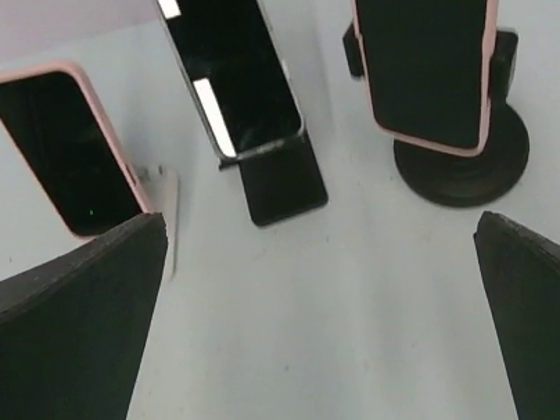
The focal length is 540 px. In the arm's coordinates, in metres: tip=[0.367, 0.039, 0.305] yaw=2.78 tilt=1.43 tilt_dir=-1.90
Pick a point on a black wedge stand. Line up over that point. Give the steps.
Black wedge stand: at (283, 187)
Spot straight below the gripper: (414, 383)
Gap right in the picture: about -0.101 m
Gap up in the picture: about 0.164 m
Picture right, in the arm's axes = (cos(yaw), sin(yaw)) = (cos(2.78), sin(2.78)) = (-0.935, 0.354)
Picture up, in the arm's axes = (-sin(yaw), cos(yaw)) = (-0.354, -0.935)
Move = gap right * picture right + gap up * picture up = -0.101 * (-0.935, 0.354) + 0.164 * (-0.354, -0.935) = (0.036, -0.189) m
Goal = tip + move = (0.367, 0.039) + (0.036, -0.189) = (0.403, -0.150) m
Distance to move = sqrt(0.036^2 + (-0.189)^2) = 0.192 m
Already lined up (within 0.02 m)? 0.192 >= 0.02, so no
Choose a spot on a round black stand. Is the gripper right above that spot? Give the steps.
Round black stand: at (484, 167)
Spot straight below the gripper: (414, 383)
Gap right in the picture: about 0.071 m
Gap up in the picture: about 0.162 m
Picture right, in the arm's axes = (cos(yaw), sin(yaw)) = (cos(2.78), sin(2.78)) = (-0.935, 0.354)
Picture up, in the arm's axes = (-sin(yaw), cos(yaw)) = (-0.354, -0.935)
Move = gap right * picture right + gap up * picture up = 0.071 * (-0.935, 0.354) + 0.162 * (-0.354, -0.935) = (-0.124, -0.126) m
Goal = tip + move = (0.367, 0.039) + (-0.124, -0.126) = (0.243, -0.087) m
Distance to move = sqrt((-0.124)^2 + (-0.126)^2) = 0.177 m
Lined up (within 0.02 m)? 0.177 >= 0.02, so no
